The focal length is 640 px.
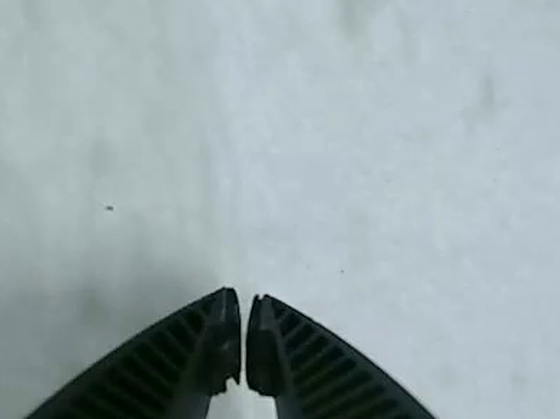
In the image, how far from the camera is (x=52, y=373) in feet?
0.421

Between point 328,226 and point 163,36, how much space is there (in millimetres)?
55

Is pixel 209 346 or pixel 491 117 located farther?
pixel 491 117

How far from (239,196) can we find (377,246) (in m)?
0.035

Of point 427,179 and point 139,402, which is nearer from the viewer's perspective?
point 139,402

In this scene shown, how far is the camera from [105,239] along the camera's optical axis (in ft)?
0.435

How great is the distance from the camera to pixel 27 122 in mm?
129

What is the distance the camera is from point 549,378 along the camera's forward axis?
16.1cm

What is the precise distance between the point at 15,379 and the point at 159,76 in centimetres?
6.8

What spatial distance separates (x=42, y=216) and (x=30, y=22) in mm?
40

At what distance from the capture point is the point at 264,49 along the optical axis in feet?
0.475

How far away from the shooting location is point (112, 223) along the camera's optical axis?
133mm

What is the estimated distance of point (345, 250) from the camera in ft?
0.486

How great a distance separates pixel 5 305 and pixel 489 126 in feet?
0.387

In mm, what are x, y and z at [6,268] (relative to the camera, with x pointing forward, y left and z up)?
(127, 54, -12)

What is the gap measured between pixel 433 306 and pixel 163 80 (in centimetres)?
8.1

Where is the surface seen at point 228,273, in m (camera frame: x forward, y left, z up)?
(0.140, 0.011, -0.014)

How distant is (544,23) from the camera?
0.549 feet

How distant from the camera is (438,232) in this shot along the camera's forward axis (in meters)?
0.155

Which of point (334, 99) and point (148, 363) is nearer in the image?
point (148, 363)

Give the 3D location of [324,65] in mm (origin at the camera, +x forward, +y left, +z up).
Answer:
(149, -10, 33)
